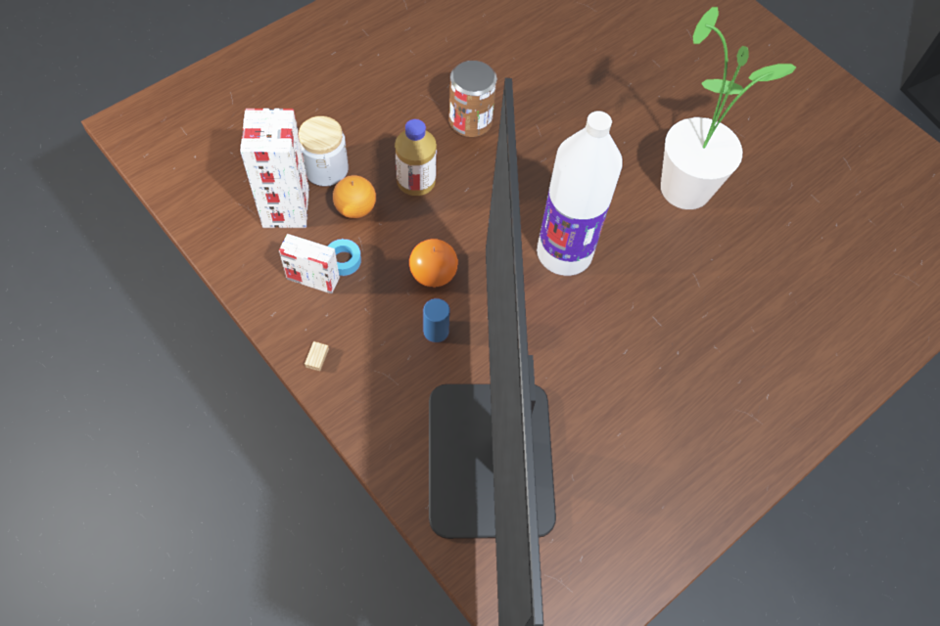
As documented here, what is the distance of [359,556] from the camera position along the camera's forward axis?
1.767 m

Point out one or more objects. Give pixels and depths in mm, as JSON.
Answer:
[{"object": "bottle", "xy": [415, 159], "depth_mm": 1342}, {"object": "cylinder", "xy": [436, 320], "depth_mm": 1243}]

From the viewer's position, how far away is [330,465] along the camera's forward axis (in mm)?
1853

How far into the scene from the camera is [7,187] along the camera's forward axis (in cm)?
214.3

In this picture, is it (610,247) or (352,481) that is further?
(352,481)

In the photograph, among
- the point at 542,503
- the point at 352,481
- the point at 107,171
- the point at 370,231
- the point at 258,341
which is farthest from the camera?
the point at 107,171

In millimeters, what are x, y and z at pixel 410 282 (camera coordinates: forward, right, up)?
(1348, -91, 47)

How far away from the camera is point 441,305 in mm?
1254

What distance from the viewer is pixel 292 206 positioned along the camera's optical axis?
1.334 meters

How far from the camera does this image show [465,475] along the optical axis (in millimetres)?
1198

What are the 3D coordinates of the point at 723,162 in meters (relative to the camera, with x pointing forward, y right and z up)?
(1.348, 0.387, 0.230)

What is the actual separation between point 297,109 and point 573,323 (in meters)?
0.601

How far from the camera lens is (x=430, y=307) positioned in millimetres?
1252

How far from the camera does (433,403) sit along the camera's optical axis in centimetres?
124.6

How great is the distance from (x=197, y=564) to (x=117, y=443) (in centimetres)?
32.1

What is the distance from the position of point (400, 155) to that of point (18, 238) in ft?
3.964

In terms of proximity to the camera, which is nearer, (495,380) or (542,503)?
(495,380)

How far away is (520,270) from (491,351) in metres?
0.319
